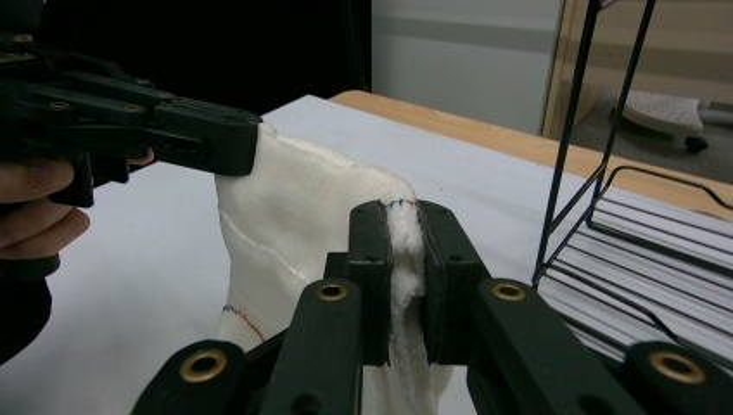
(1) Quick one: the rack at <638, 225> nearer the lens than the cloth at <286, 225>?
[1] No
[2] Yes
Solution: 1
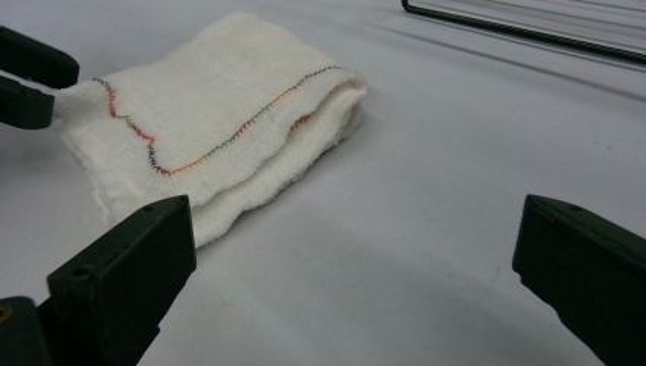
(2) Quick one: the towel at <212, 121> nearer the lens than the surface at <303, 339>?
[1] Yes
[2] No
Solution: 2
